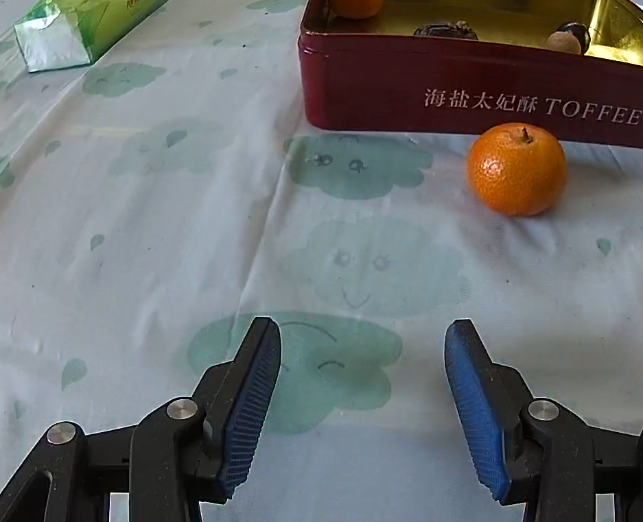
Question: So how far away from us is the point at (x=193, y=22) in this picture in cm? Reply in plain English.
Answer: Roughly 30.4 centimetres.

Question: Is the point at (x=517, y=417) nearer the camera than the point at (x=208, y=251) is? (yes/no)
Answer: Yes.

Question: Is the camera closer to the point at (x=280, y=156) than to the point at (x=595, y=382)? (yes/no)
Answer: No.

Question: I'd like the distance from the camera to the point at (x=333, y=377). Answer in cm. Reply in plain English.
Answer: About 13.2 centimetres from the camera.

